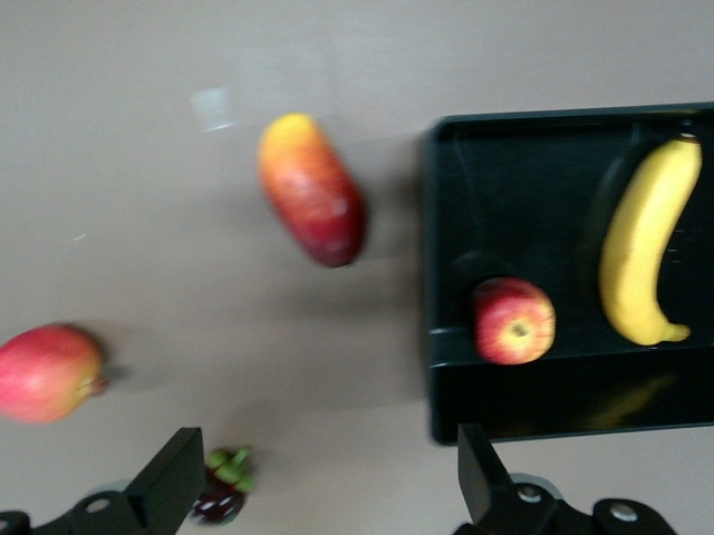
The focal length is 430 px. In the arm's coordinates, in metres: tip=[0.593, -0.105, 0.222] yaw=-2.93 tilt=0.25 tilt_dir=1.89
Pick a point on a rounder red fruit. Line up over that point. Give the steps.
Rounder red fruit: at (47, 371)
Going straight down, the gripper lands at: (340, 257)
Offset right in the picture ~ -0.235 m
Offset up in the picture ~ -0.068 m
Picture right, in the arm's axes = (cos(yaw), sin(yaw)) = (cos(-2.93), sin(-2.93)) = (-0.978, -0.210)
Picture up, in the arm's axes = (-sin(yaw), cos(yaw)) = (0.210, -0.978)
Move = offset right * picture right + offset up * picture up = -0.235 * (-0.978, -0.210) + (-0.068) * (0.210, -0.978) = (0.216, 0.116) m
Target = tip + move = (0.593, -0.105) + (0.216, 0.116) = (0.809, 0.011) m
Distance to move = sqrt(0.216**2 + 0.116**2) = 0.245 m
Lined up to begin with (within 0.02 m)? 0.245 >= 0.02, so no
